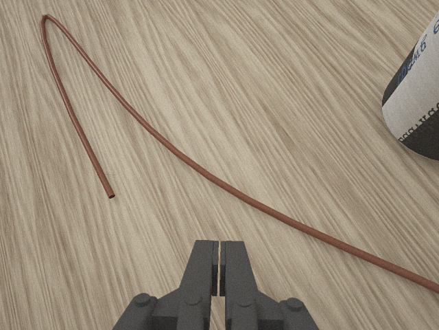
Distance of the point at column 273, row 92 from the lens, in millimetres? 184 millimetres
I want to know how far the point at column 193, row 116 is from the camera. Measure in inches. 7.4 inches
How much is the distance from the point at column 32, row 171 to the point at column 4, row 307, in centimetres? 8.9 centimetres
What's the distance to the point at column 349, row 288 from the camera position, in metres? 0.139 metres
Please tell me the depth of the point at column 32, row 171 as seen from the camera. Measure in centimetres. 19.8 centimetres
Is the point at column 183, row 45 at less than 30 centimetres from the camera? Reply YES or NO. YES
